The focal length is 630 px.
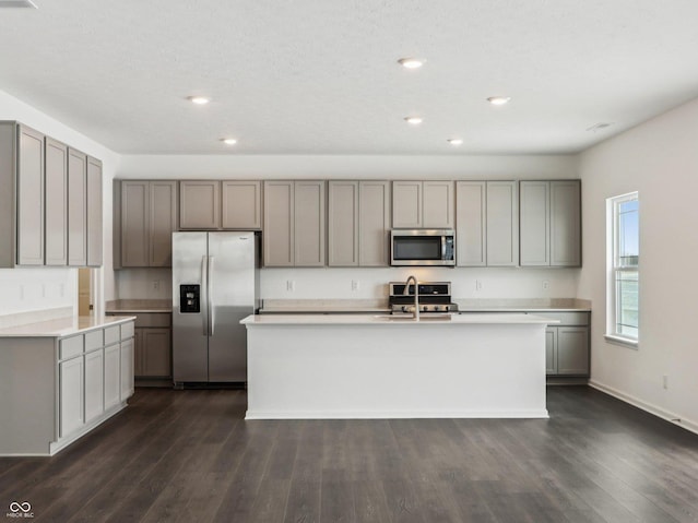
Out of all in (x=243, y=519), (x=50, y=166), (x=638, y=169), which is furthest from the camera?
(x=638, y=169)

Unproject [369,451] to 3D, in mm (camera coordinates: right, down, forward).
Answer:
(147, 1344, 4445)

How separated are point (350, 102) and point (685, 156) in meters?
2.78

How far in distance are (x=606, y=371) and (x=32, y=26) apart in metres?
6.01

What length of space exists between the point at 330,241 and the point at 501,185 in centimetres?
212

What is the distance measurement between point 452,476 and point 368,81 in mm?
2781

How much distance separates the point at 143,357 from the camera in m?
7.01

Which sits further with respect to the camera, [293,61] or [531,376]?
[531,376]

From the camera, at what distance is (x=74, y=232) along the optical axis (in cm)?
527

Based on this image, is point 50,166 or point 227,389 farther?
point 227,389

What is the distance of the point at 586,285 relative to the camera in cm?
726

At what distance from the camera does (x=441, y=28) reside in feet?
11.7

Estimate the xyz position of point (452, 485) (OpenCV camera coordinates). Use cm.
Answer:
(62, 133, 373)

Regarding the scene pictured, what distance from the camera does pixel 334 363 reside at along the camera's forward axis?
547 centimetres

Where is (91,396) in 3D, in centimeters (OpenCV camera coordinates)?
(-202, 106, 494)

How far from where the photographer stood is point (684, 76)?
14.5 ft

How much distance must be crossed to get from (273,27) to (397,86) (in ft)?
4.60

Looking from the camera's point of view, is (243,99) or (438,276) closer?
(243,99)

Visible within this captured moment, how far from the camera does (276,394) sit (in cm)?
546

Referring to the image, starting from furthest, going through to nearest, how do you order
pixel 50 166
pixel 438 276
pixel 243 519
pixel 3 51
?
pixel 438 276
pixel 50 166
pixel 3 51
pixel 243 519

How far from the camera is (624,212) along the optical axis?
645 centimetres

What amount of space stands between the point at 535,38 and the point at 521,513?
2.67 m

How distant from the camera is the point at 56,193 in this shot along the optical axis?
4.89m
